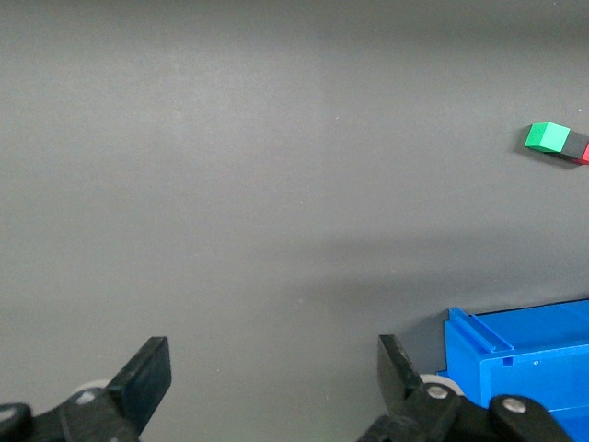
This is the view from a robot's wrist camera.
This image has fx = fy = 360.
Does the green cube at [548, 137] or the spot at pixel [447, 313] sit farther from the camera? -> The spot at pixel [447, 313].
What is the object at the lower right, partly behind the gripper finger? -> A blue plastic bin
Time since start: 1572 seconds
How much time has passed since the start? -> 1572 seconds have passed since the start.
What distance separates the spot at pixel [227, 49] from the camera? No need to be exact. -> 50 cm.
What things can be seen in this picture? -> Gripper fingers, blue bin, green, black and red blocks, grey surface
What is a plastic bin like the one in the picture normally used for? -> Holding or storing things
